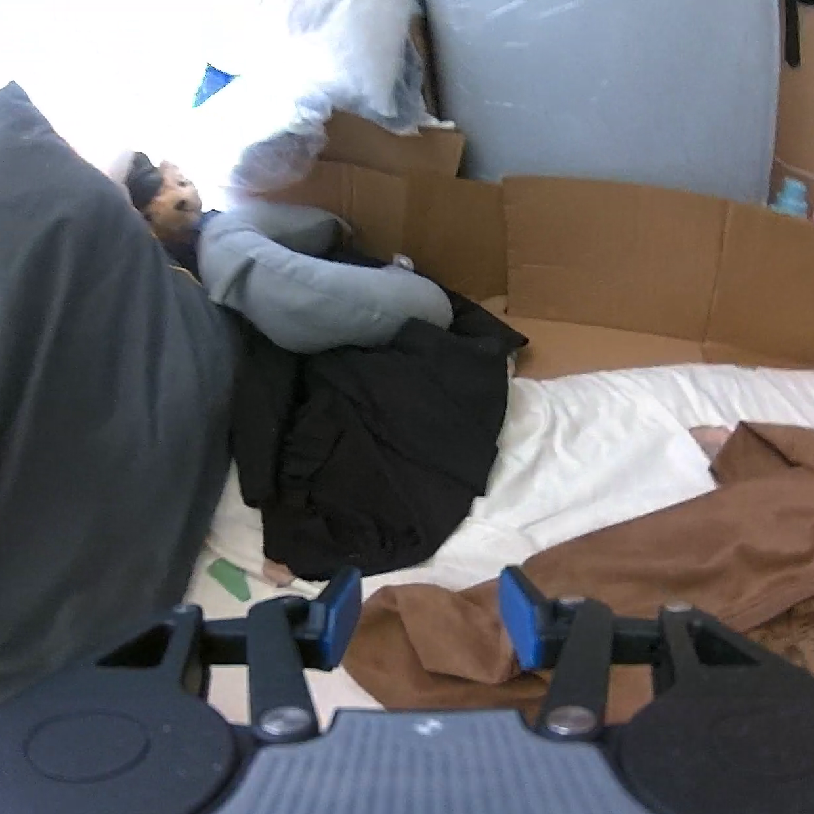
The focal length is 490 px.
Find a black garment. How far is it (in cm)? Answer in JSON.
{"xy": [365, 454], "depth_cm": 44.6}
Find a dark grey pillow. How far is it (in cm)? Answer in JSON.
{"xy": [70, 368], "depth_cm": 30.2}
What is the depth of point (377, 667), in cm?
33.9
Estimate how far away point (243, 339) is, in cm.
45.6
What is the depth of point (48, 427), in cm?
28.8
